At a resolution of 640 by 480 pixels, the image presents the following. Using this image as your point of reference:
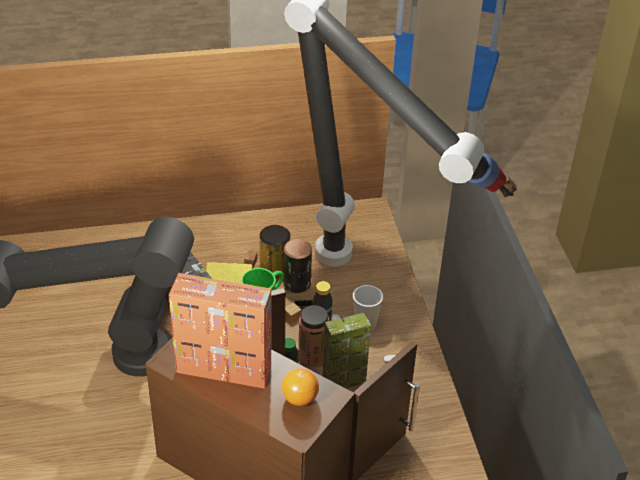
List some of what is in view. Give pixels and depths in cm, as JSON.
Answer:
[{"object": "can", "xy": [273, 247], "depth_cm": 257.9}]

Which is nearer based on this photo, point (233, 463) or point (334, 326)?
point (233, 463)

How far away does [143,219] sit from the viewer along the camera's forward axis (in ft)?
9.46

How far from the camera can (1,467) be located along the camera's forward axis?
221.9 centimetres

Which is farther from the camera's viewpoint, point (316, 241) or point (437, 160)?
point (437, 160)

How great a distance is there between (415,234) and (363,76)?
6.371 ft

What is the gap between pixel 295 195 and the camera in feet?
9.60

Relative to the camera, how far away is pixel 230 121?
8.938 ft

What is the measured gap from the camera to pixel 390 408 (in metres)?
2.17

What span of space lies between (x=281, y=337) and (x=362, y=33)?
124.85 inches

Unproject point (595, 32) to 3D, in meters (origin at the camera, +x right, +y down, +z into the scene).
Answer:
(1.333, -1.004, 5.289)

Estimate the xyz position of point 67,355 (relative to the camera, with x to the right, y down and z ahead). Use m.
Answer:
(-0.565, 0.258, 2.445)

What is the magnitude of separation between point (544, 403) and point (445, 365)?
0.23m

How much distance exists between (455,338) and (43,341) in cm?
115.4

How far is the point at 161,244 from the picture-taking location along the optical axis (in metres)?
2.17

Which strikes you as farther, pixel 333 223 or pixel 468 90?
pixel 468 90

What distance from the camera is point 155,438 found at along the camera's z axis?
7.235 feet

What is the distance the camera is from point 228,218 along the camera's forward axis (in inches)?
110.31
